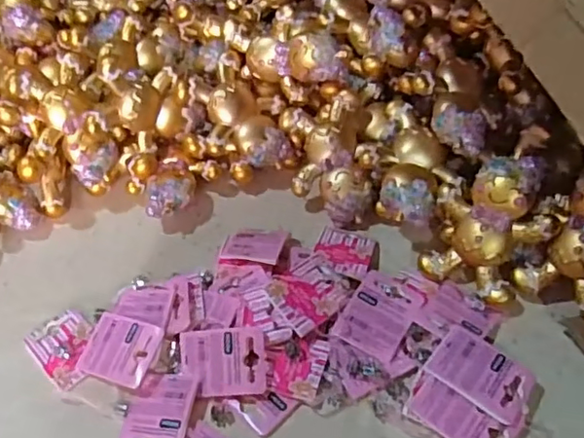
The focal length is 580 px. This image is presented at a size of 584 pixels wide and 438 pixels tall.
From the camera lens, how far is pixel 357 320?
43.7 centimetres

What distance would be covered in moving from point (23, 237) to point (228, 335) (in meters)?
0.240

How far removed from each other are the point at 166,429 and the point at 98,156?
25.6 cm

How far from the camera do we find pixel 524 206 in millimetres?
443

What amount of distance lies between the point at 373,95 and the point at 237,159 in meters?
0.149

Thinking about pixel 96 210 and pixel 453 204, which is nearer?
pixel 453 204

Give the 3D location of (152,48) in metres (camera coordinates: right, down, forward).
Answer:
(-0.147, -0.180, 0.604)

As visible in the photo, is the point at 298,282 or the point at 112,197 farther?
the point at 112,197

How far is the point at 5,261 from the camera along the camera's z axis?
20.00 inches

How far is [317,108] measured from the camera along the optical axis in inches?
22.53

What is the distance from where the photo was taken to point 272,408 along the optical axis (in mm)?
404

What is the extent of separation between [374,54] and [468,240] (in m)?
0.193

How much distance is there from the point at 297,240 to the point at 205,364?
5.84 inches

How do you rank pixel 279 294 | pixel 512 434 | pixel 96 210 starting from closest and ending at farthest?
pixel 512 434, pixel 279 294, pixel 96 210

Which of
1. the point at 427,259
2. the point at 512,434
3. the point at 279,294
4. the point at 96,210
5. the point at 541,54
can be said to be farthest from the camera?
the point at 96,210

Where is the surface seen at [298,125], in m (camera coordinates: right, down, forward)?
(0.005, -0.086, 0.532)

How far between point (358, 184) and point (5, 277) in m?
0.321

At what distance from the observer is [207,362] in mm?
412

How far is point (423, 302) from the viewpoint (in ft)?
1.482

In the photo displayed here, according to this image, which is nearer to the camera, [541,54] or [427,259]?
[541,54]

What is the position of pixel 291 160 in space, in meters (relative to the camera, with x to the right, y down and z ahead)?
(-0.001, -0.058, 0.576)

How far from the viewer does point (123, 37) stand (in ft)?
1.942

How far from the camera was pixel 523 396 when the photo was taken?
39.9 cm
